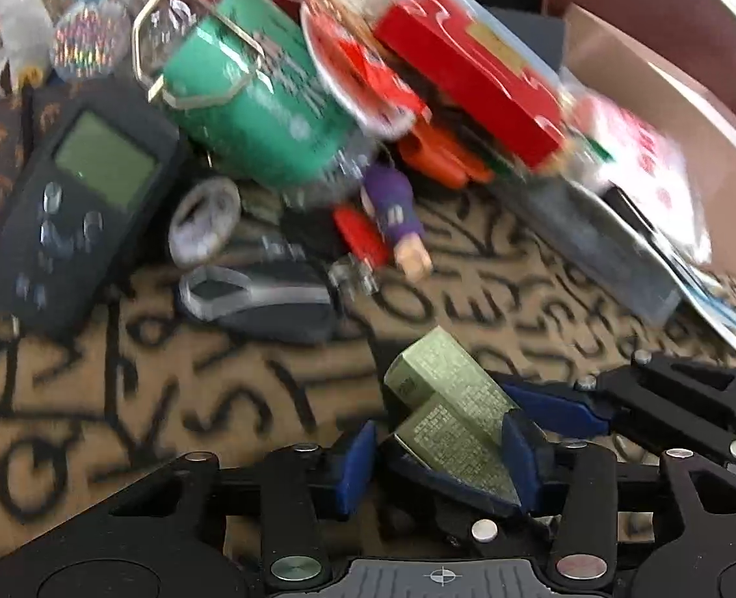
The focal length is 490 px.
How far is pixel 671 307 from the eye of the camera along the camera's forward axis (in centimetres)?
26.5

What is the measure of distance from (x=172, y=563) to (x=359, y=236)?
6.43 inches

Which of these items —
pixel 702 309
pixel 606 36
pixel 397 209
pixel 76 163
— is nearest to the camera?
pixel 76 163

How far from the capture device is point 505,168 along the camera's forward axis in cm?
25.0

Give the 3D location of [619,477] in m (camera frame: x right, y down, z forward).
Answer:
(0.049, 0.036, 0.083)

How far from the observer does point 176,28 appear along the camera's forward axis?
5.53 inches

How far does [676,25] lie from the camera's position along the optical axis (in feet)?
1.427

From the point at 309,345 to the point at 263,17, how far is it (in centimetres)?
12.6

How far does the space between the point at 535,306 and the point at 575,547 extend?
194 millimetres

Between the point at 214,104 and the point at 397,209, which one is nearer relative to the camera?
the point at 214,104

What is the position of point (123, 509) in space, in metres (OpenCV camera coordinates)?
(-0.047, 0.038, 0.077)

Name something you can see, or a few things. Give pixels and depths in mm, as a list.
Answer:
- tan carton (699, 130): 280 mm
- dark handheld scale (75, 195): 132 mm

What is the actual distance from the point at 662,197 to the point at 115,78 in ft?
0.988

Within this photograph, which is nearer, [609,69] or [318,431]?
[318,431]

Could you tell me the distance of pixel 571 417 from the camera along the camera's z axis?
0.151 m

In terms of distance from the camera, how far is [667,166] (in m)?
0.271

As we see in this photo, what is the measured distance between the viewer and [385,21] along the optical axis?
0.596 ft

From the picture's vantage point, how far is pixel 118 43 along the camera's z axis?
139 mm
